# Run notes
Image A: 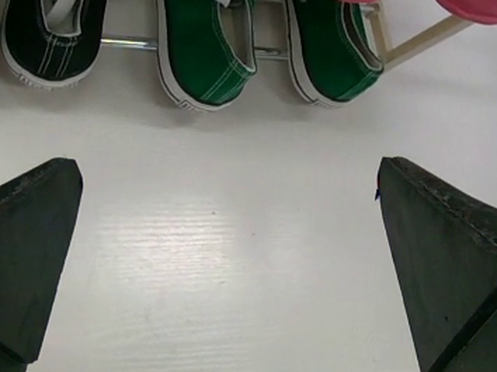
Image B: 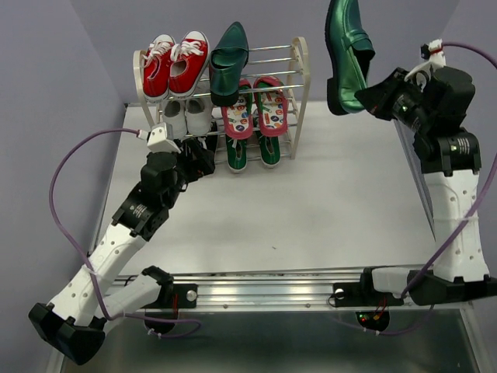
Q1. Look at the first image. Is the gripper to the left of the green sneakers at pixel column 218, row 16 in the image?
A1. no

